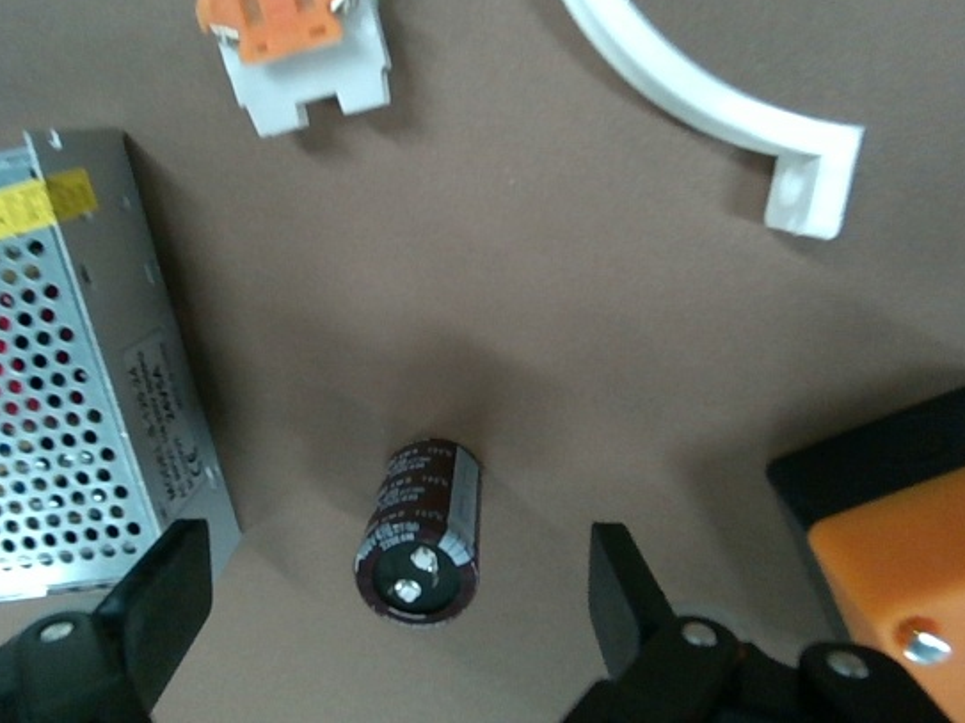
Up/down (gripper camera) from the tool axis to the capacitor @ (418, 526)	up
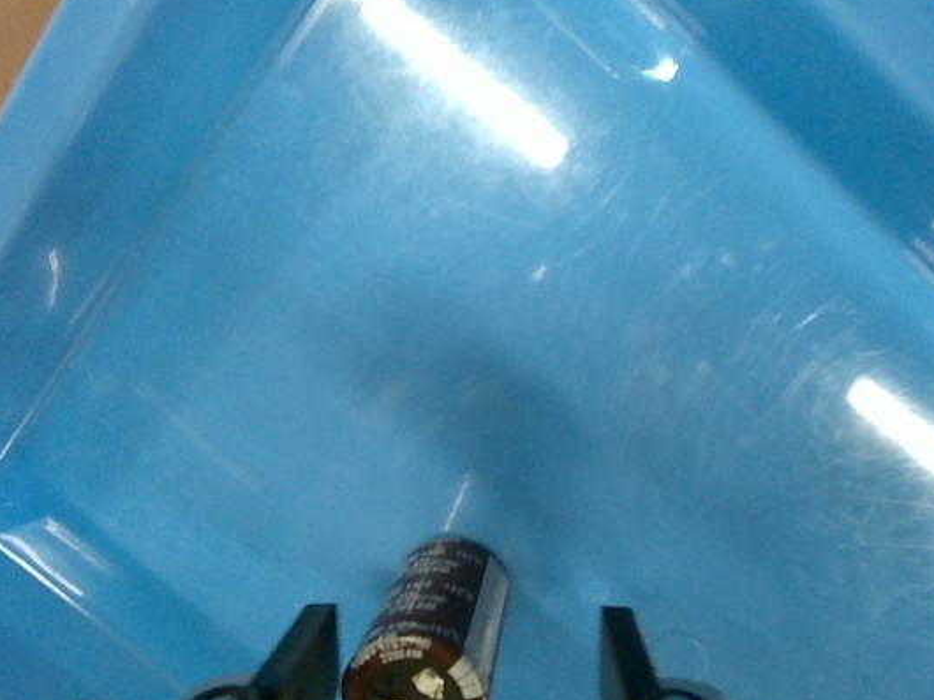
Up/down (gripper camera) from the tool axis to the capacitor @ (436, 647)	up
